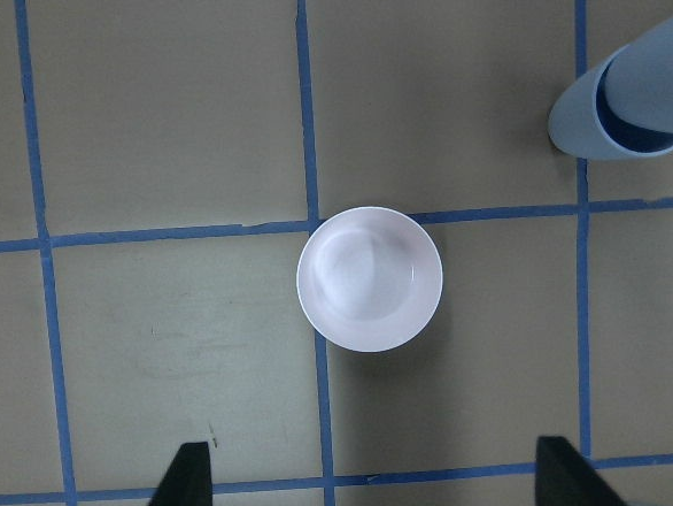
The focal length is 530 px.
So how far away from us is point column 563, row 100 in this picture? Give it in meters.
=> 0.432 meters
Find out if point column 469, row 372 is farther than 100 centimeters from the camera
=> no
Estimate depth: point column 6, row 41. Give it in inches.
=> 18.1 inches
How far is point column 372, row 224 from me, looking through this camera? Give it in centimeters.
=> 46.0 centimeters
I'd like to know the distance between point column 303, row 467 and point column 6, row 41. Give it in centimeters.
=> 46.2 centimeters
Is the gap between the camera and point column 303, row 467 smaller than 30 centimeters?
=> no
